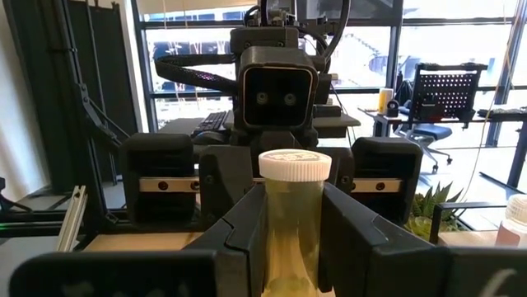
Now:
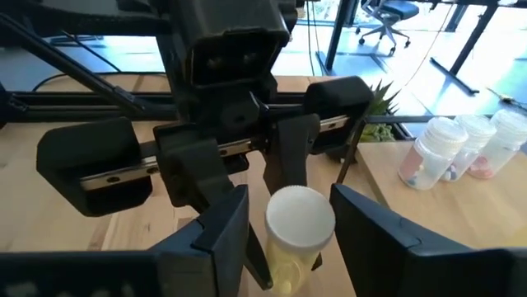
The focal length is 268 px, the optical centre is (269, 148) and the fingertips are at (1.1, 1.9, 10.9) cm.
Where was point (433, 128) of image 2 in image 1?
[518, 202]
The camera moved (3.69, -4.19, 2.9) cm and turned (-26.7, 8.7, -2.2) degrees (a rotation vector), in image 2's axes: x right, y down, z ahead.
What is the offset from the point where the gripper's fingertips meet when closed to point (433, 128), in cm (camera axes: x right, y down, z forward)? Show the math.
Match in image 1: (518, 202)
Lens distortion: small
Without the rotation = (518, 202) rotated by (26.7, -8.7, 2.2) degrees = (453, 84)
Shift in y = 84 − 128 = -44 px
Pixels from centre = 84 − 148 = -64 px
Depth = (focal length × move down − pixels from centre × move ahead) ÷ shift = (268 × (-4.19) − (-64) × 2.9) ÷ (-44) = (-1122.92 − (-185.6)) ÷ (-44) = -937.32 ÷ (-44) = 21.3 cm
Right of the camera = (x − centre x) × depth ÷ focal length = (433 − 269) × 21.3 ÷ 268 = 13.0 cm
Down from the camera = (y − centre y) × depth ÷ focal length = (128 − 148) × 21.3 ÷ 268 = -1.6 cm
From the fingertips = (right, down, depth) − fingertips = (13.0, -1.6, 21.3) − (1.1, 1.9, 10.9) = (11.9, -3.5, 10.4) cm
Between the fingers? no
